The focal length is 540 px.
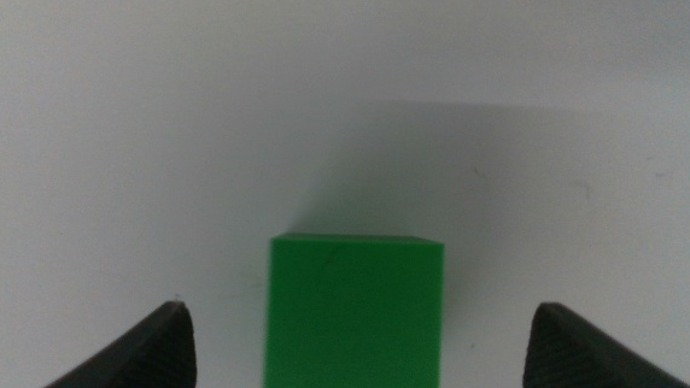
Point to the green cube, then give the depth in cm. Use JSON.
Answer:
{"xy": [355, 325], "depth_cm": 15.3}

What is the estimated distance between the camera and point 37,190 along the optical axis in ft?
0.608

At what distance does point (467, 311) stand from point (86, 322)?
0.439 feet

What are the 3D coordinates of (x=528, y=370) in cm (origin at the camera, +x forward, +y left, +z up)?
(11.8, -3.9, -3.8)

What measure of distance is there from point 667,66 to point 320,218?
0.470 ft

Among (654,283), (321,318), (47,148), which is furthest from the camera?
(654,283)

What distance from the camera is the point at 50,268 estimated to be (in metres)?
0.186

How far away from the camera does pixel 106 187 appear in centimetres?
18.7

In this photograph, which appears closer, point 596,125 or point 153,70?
point 153,70

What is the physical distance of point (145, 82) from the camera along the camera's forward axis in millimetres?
187

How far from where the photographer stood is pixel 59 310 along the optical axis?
0.612 ft

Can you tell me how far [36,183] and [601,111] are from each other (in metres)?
0.205

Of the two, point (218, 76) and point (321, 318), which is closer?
point (321, 318)

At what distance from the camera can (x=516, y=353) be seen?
19.8cm

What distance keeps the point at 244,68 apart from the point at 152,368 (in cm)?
12.2

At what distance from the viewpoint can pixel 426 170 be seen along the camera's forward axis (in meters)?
0.196

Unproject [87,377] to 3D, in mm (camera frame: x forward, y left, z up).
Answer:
(83, 39, -28)

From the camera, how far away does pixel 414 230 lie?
0.196 m
